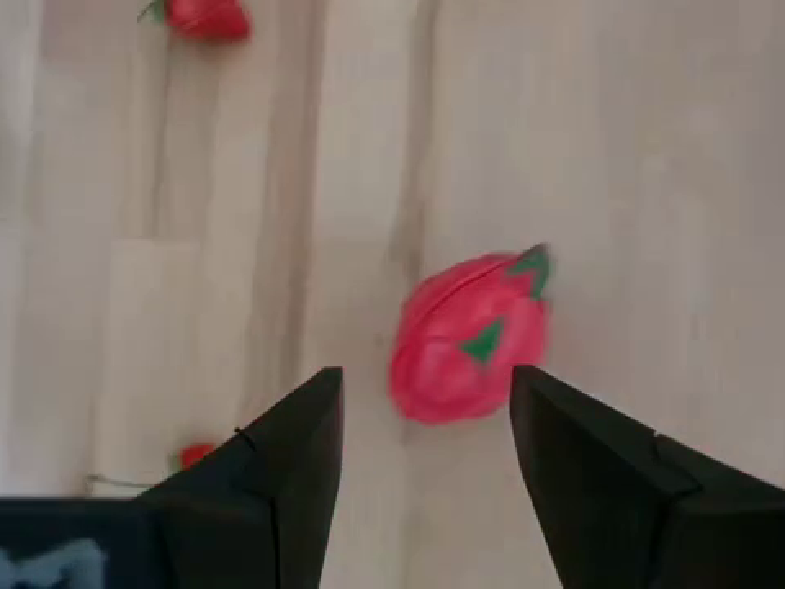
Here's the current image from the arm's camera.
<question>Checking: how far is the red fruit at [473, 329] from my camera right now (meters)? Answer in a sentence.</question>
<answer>The depth of the red fruit at [473, 329] is 0.166 meters.</answer>
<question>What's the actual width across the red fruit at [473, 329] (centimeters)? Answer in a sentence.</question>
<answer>For the red fruit at [473, 329], the width is 4.8 centimeters.</answer>
